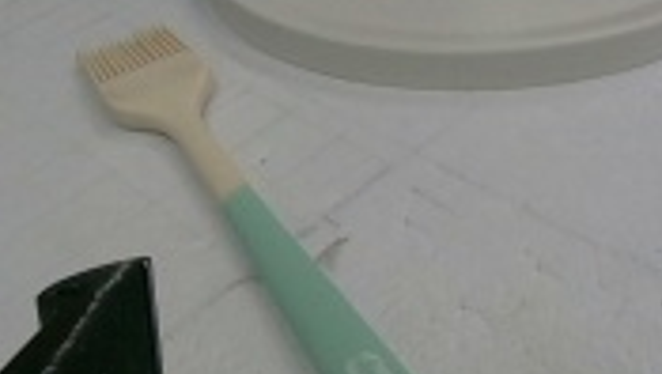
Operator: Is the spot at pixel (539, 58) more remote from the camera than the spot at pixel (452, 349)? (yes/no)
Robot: yes
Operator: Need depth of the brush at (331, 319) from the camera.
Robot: 17.0 centimeters
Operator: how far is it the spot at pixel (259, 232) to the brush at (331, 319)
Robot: 3.2 centimeters
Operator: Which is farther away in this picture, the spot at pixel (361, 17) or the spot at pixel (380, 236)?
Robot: the spot at pixel (361, 17)
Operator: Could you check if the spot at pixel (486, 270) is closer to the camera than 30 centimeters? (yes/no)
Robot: yes
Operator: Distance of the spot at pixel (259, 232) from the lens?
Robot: 19.2 centimeters
